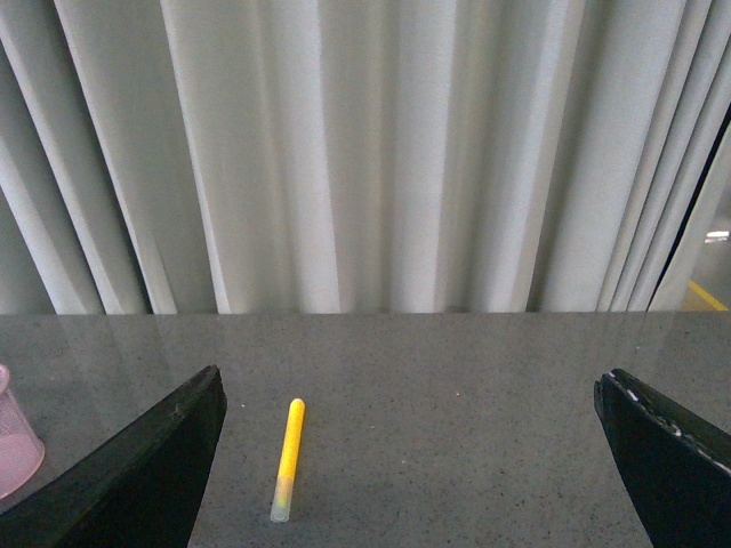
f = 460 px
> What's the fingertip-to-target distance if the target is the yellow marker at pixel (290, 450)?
Distance is 377 mm.
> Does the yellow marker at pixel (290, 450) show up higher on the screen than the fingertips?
No.
